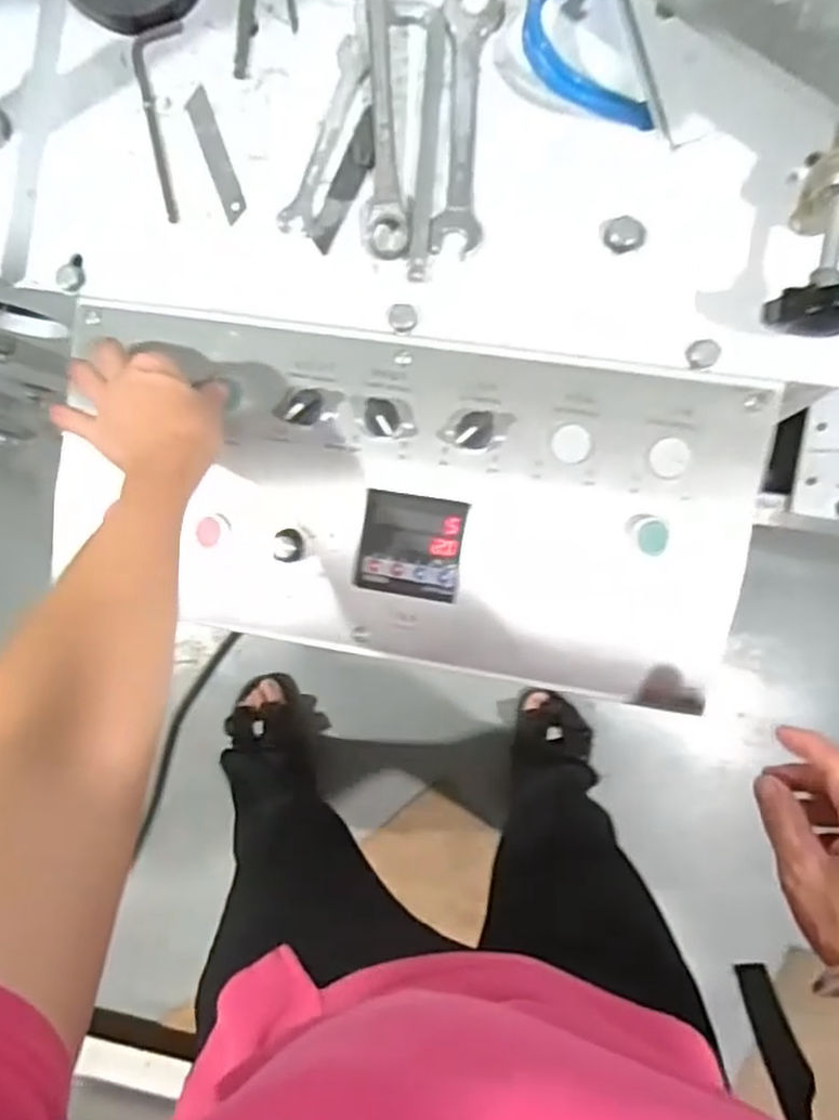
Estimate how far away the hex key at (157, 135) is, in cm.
57.8
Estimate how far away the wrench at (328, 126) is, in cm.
55.8
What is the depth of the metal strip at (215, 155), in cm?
57.4
